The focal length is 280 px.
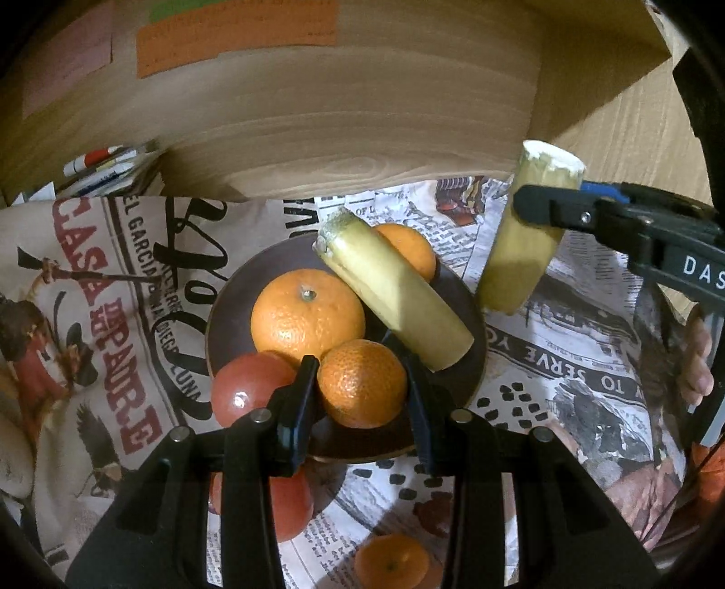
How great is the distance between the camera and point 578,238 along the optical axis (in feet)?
1.019

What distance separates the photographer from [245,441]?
6.2cm

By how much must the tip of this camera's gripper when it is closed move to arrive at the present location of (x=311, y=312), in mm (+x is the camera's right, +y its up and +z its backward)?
(-26, 24, -9)

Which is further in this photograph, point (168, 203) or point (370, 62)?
point (370, 62)

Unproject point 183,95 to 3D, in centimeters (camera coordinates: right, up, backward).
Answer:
(-17.5, 19.1, -17.7)

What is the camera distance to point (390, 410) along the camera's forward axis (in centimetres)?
9.6

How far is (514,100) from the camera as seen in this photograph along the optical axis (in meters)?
0.295

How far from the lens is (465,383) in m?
0.155

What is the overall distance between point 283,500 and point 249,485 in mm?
60

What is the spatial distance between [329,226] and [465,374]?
4.76 inches

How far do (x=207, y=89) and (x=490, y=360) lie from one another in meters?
0.348

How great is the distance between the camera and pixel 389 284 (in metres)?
0.153

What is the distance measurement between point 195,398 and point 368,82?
33.2 centimetres

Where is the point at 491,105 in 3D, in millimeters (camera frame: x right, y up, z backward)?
(181, 261, -296)

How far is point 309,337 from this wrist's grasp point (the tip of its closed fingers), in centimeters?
2.9

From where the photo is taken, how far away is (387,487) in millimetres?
124

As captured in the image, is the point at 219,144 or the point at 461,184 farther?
the point at 461,184

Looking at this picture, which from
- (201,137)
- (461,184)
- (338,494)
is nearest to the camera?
(338,494)

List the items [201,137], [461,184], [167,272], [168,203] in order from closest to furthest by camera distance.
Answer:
1. [168,203]
2. [167,272]
3. [201,137]
4. [461,184]

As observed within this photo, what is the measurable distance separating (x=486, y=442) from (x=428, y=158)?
1.159ft

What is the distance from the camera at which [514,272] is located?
141 millimetres

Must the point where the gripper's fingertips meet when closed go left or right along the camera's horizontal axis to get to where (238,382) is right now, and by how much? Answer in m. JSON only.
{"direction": "left", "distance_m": 0.053}

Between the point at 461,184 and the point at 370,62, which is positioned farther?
the point at 461,184

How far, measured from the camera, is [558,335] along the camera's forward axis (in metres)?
0.205

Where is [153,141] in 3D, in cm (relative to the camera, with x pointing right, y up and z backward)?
(-21.2, 15.3, -19.2)

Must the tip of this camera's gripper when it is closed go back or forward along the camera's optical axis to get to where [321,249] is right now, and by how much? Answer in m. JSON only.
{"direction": "forward", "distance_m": 0.023}

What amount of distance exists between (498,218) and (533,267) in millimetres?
265
